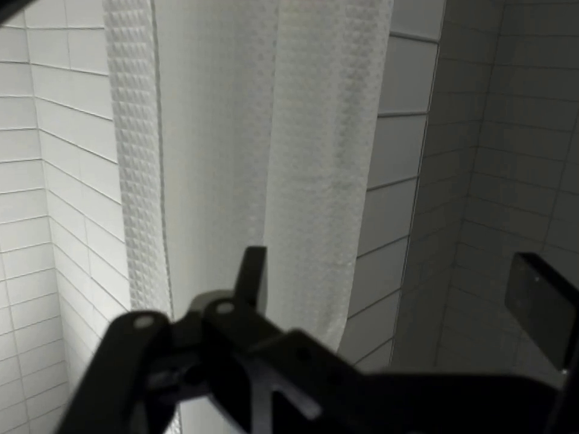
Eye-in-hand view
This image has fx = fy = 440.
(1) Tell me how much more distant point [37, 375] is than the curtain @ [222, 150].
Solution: Just about 957 millimetres.
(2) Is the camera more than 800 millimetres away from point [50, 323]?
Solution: Yes
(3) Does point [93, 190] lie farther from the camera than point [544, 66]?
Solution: No
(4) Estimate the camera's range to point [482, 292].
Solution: Its depth is about 1283 millimetres.
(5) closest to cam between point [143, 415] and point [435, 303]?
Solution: Point [143, 415] is closer.
